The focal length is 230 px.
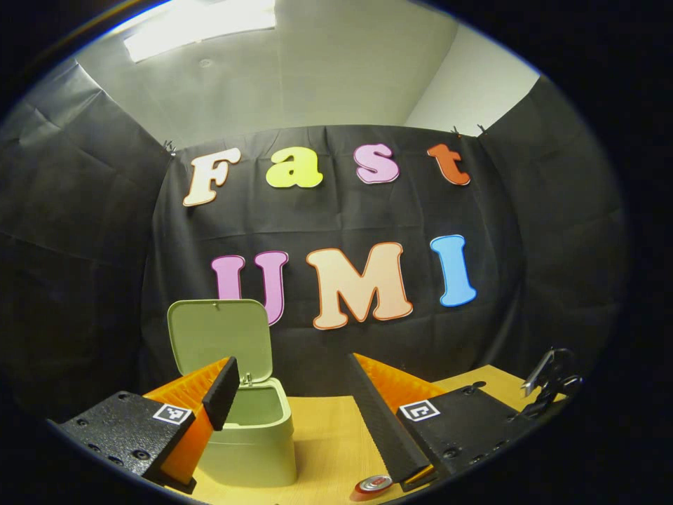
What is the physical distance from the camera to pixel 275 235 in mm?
758

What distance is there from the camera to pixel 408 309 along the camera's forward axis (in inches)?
28.26

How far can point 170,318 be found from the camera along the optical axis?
30.2 cm

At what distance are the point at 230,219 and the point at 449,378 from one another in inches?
42.92

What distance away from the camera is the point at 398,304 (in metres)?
0.721

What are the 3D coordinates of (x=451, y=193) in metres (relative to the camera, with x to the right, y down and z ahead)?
(0.480, -0.269, 0.807)

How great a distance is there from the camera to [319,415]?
52.4 centimetres

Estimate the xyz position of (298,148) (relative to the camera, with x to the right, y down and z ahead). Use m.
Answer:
(-0.141, -0.510, 0.861)

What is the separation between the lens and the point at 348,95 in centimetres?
169.4

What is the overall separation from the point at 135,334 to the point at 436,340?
1128mm

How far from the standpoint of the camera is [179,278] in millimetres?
720

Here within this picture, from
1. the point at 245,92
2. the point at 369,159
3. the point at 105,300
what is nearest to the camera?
the point at 105,300

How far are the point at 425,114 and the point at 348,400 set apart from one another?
2.380 metres

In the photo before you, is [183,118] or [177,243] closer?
[177,243]

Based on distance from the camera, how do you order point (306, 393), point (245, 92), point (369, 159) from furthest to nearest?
1. point (245, 92)
2. point (369, 159)
3. point (306, 393)

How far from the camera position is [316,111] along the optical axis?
1.853 m

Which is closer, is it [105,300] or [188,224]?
[105,300]

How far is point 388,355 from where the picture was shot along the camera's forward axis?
69.2 cm

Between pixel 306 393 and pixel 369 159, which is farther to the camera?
pixel 369 159

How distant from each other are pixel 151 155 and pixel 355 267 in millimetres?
1047

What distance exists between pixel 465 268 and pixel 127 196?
4.302 ft

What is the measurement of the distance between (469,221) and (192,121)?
2.418 meters

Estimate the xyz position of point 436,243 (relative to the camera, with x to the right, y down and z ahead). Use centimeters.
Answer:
(36.4, -3.6, 75.6)
